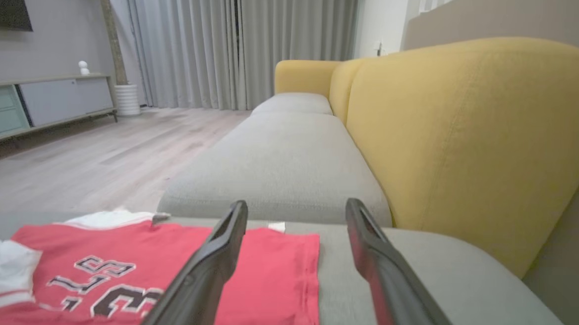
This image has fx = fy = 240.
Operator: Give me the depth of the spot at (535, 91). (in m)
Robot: 0.383 metres
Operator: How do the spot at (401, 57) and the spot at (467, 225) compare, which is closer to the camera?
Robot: The spot at (467, 225)
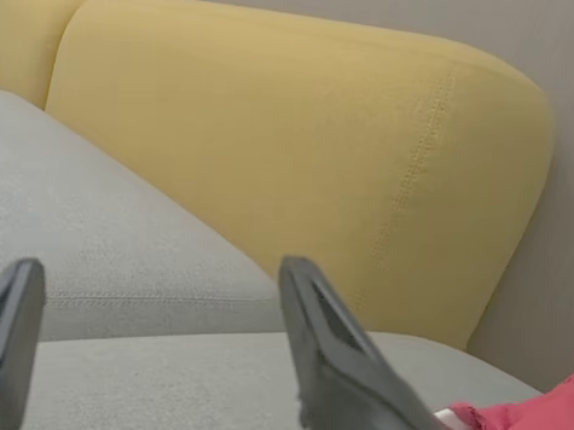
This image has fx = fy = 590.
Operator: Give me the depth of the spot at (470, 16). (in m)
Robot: 1.034 metres
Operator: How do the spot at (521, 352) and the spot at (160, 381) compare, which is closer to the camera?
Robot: The spot at (160, 381)
